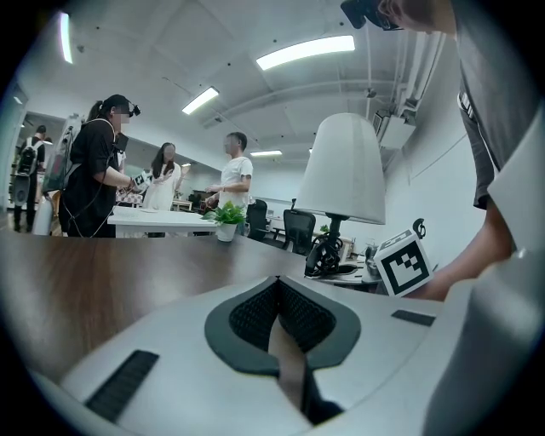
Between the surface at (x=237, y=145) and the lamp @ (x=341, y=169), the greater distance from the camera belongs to the surface at (x=237, y=145).
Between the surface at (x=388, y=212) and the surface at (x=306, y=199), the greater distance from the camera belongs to the surface at (x=388, y=212).
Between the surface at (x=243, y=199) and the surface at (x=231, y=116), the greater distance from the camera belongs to the surface at (x=231, y=116).
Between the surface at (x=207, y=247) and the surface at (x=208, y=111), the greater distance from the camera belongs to the surface at (x=208, y=111).
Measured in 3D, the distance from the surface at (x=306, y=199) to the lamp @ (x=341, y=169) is 6 cm.
